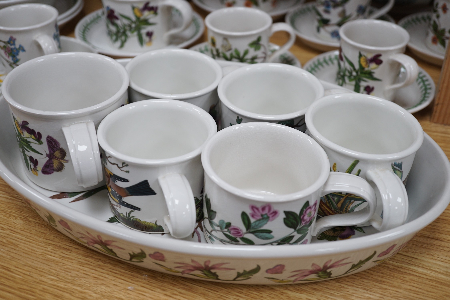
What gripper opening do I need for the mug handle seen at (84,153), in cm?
Best guess: 2.0cm.
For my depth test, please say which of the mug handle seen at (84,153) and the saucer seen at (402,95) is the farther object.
The saucer is the farther one.
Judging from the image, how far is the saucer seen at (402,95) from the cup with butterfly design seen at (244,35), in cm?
The distance is about 16.4cm.
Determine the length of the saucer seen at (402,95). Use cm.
Around 12.6cm, longest side.
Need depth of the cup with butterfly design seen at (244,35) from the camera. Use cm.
58.8cm or so.
